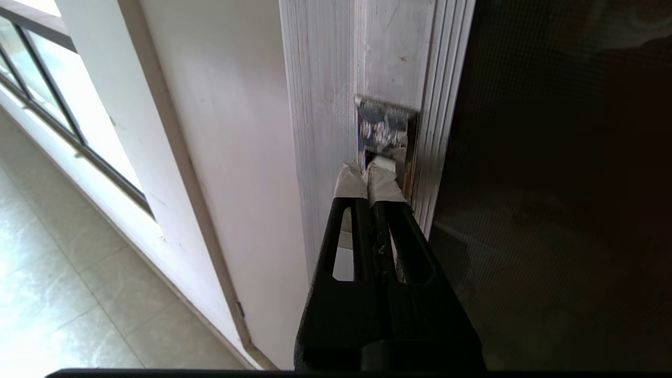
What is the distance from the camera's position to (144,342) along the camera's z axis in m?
1.583

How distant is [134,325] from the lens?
165.9 cm

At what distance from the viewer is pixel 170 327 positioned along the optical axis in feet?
5.356

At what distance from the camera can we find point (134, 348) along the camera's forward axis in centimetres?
156.5

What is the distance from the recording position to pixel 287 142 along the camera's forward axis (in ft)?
1.711

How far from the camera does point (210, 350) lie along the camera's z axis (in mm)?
1531

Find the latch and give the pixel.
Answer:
[382, 126]

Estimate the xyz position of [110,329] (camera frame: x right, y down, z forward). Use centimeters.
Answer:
(-112.6, 69.4, 165.2)

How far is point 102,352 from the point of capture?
1565mm

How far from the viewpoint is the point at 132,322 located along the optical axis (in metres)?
1.670
